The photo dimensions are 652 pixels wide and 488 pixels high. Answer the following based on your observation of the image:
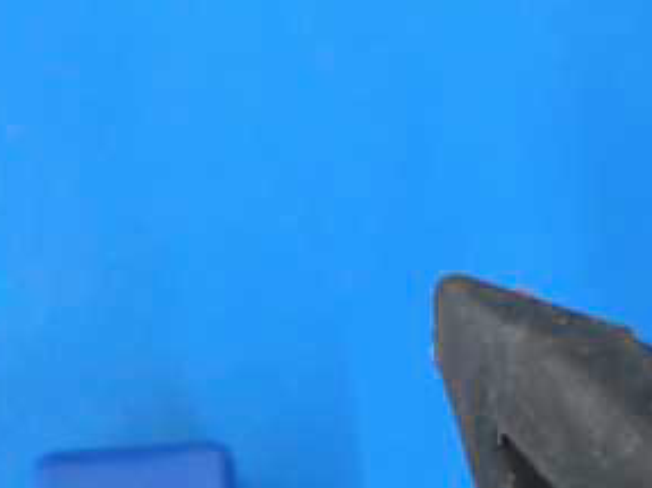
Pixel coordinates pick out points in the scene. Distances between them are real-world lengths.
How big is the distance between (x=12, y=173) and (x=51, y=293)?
3.2cm

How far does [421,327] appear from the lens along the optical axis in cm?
35.4

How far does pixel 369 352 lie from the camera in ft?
1.15

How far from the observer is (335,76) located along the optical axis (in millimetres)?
370

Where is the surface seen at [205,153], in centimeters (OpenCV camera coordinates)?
(-2.9, -2.2, 36.1)

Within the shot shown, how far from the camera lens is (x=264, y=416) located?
34.4cm

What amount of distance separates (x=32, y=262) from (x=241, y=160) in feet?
0.19

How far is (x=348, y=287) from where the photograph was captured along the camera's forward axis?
0.35 metres

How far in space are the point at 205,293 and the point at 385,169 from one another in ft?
0.18

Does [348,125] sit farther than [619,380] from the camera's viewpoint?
Yes

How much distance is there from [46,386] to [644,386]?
0.24 metres

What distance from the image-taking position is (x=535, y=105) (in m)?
0.37

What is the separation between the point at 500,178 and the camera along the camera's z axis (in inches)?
14.45

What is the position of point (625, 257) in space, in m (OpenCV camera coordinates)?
(0.072, 0.003, 0.364)

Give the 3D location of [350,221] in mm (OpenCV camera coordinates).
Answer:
(6, -6, 360)

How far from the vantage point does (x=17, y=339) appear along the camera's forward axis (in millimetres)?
342

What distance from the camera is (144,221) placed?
1.163 feet

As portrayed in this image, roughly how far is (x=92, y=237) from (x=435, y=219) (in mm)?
83

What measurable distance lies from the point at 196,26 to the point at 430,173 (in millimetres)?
69

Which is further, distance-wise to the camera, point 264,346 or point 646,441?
point 264,346
